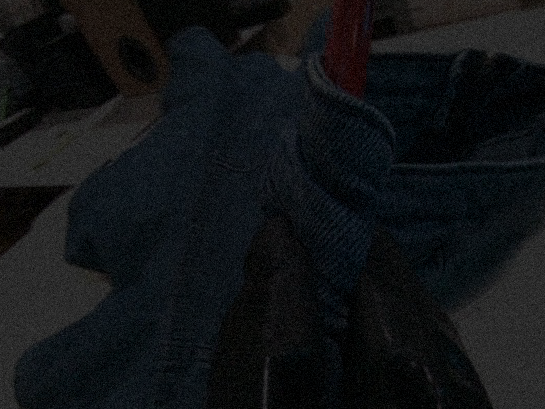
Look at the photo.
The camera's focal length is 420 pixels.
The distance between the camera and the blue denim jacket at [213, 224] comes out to 26.0 cm.
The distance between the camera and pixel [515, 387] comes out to 21.3 cm.
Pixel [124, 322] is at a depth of 23.9 cm.
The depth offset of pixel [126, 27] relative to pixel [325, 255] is 81.5 cm.
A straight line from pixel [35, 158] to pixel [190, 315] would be 82.7 cm long.
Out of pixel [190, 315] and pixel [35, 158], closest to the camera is pixel [190, 315].
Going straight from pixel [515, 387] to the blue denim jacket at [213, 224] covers 18.8 cm.
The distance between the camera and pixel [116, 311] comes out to 24.6 cm.
